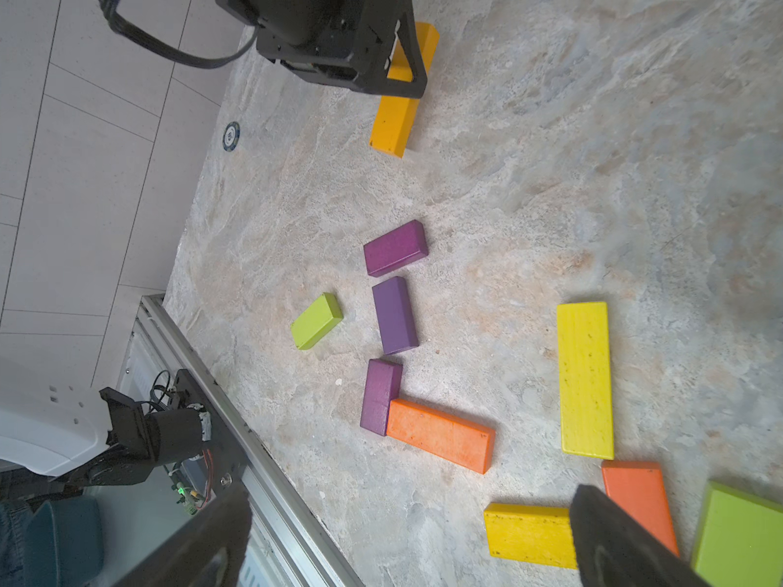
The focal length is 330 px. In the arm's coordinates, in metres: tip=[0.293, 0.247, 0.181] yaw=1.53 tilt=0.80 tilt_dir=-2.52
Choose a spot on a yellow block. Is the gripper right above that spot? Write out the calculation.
Yellow block: at (586, 379)
Where the gripper would land: (538, 416)
Gap right in the image ≈ 0.033 m
Gap up in the image ≈ 0.026 m
Image right, in the arm's axes = (cos(yaw), sin(yaw)) = (cos(1.53), sin(1.53)) = (0.041, 0.999)
Image up, in the arm's axes = (-sin(yaw), cos(yaw)) = (-0.999, 0.041)
Move = gap right × image right + gap up × image up = 0.033 × (0.041, 0.999) + 0.026 × (-0.999, 0.041) = (-0.025, 0.034) m
Target = tip + move = (0.293, 0.247) + (-0.025, 0.034) = (0.268, 0.281) m
Length of the move = √((-0.025)² + 0.034²) = 0.042 m
Lined up (within 0.02 m)? 0.042 ≥ 0.02, so no
